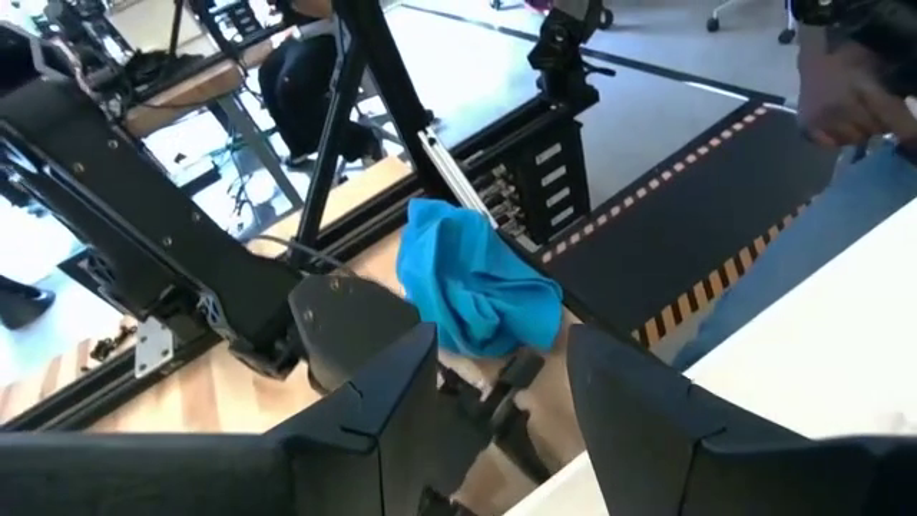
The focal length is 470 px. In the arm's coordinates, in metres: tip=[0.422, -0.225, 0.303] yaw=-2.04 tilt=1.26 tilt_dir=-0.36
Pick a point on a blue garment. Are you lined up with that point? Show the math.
Blue garment: at (479, 293)
Spot straight below the gripper: below the picture
Error right in the picture ≈ -0.064 m
Error up in the picture ≈ 0.238 m
Picture right, in the arm's axes = (cos(yaw), sin(yaw)) = (cos(-2.04), sin(-2.04)) = (-0.452, -0.892)
Picture up, in the arm's axes = (-sin(yaw), cos(yaw)) = (0.892, -0.452)
Move = error right × picture right + error up × picture up = -0.064 × (-0.452, -0.892) + 0.238 × (0.892, -0.452) = (0.241, -0.050) m
New position = tip + move = (0.422, -0.225) + (0.241, -0.050) = (0.663, -0.275) m
Length of the move = √(0.241² + (-0.050)²) = 0.246 m
Lined up (within 0.02 m)? 0.246 ≥ 0.02, so no
